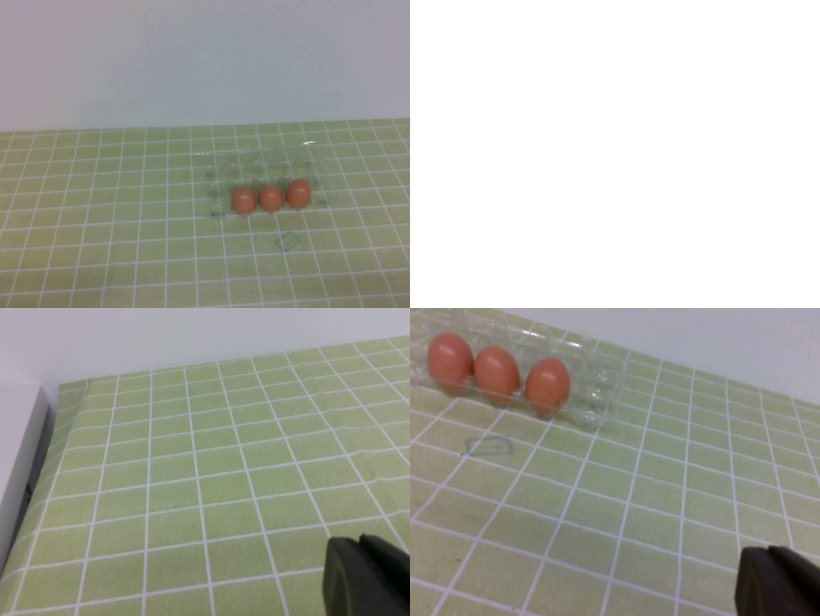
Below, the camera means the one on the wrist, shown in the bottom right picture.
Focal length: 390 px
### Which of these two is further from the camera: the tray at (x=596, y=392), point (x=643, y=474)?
the tray at (x=596, y=392)

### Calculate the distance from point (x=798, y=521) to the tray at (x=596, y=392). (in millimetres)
256 mm

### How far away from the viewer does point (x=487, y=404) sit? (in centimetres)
39.6 cm

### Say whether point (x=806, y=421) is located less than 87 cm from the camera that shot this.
yes

